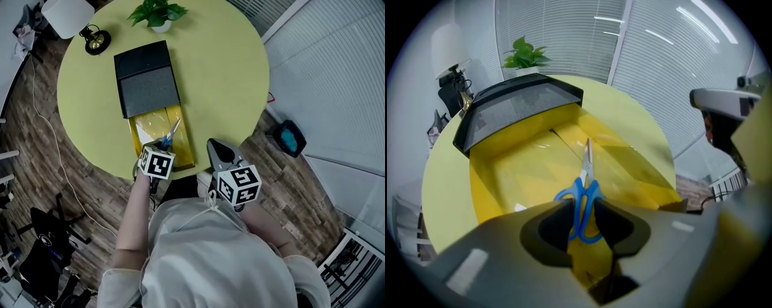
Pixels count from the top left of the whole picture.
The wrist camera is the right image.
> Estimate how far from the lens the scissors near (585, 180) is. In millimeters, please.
132mm
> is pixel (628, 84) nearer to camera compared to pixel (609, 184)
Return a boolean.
False
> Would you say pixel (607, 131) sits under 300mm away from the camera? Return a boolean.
True
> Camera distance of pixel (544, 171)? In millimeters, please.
129mm
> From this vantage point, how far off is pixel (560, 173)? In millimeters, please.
130mm
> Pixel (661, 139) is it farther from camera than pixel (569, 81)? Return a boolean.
False
